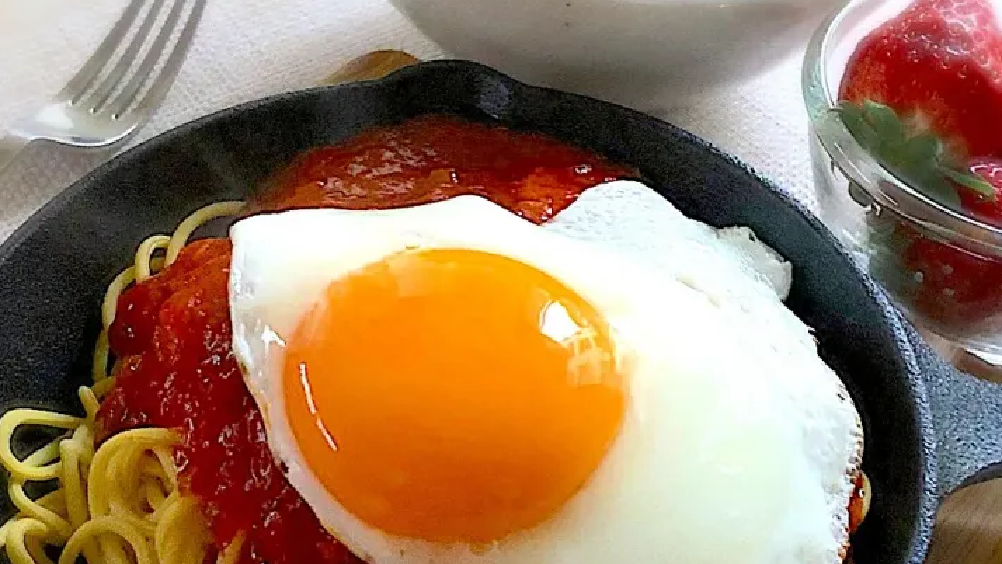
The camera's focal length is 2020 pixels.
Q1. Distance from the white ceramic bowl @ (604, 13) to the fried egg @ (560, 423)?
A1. about 11.3 centimetres

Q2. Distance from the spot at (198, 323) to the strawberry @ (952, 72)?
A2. about 15.4 centimetres

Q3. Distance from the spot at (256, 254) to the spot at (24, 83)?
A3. about 13.3 centimetres

